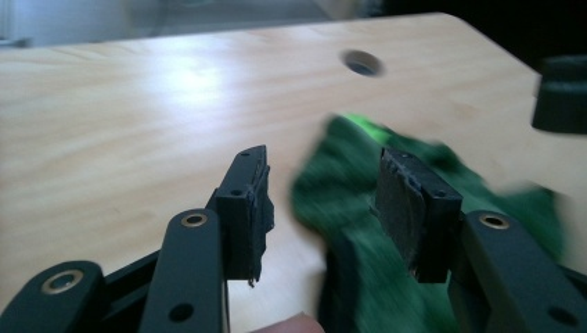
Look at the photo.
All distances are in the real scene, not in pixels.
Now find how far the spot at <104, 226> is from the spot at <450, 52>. Approx. 44.2 cm
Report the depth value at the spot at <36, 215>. Approx. 16.9 cm
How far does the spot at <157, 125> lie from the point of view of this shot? Approx. 22.7 cm
